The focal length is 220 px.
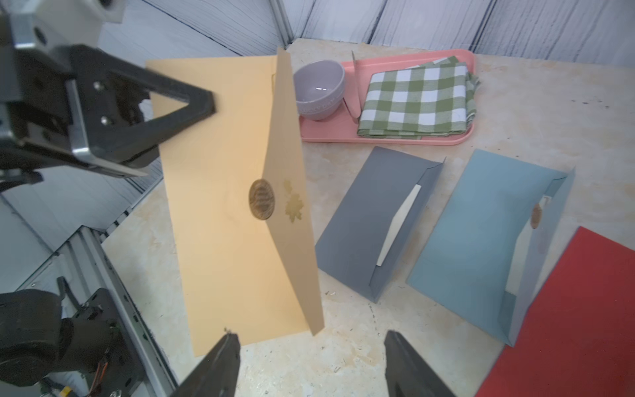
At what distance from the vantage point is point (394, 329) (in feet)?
0.833

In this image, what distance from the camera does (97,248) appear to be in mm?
461

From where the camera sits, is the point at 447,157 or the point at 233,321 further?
the point at 447,157

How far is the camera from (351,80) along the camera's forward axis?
17.92 inches

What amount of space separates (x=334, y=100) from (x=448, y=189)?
23.1 cm

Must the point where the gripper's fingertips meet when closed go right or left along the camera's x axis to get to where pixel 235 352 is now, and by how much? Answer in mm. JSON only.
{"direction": "left", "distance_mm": 31}

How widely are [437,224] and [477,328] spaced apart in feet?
0.377

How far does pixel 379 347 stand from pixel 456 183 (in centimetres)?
22.6

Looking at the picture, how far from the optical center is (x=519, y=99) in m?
0.342

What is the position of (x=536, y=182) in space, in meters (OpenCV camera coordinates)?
(0.283, -0.034, 0.282)

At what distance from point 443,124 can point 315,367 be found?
0.363 metres

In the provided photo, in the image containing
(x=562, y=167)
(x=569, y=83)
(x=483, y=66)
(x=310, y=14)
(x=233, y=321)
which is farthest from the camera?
(x=310, y=14)

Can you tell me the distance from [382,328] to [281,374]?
13.0cm

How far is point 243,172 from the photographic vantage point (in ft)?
0.547

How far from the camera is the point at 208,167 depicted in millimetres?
164

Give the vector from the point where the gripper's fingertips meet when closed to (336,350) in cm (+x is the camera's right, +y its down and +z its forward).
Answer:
(2.7, 10.2, 16.5)

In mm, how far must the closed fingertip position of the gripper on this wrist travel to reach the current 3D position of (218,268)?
107

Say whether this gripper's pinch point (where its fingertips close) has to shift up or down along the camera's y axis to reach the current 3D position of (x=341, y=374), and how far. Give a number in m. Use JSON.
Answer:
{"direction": "down", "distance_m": 0.120}

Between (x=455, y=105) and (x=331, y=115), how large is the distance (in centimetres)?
20.5

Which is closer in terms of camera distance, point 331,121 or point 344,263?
point 344,263

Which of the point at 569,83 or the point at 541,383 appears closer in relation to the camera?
the point at 541,383

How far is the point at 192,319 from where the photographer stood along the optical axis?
0.176 m

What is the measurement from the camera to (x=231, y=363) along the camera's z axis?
8.4 centimetres

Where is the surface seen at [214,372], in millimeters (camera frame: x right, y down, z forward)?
(-32, 48, 71)

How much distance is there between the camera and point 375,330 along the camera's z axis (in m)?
0.259

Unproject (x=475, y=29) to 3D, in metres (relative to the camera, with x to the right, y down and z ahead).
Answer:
(0.299, -0.310, 0.410)

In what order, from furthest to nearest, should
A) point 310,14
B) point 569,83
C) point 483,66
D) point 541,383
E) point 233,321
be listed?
point 310,14
point 483,66
point 569,83
point 541,383
point 233,321
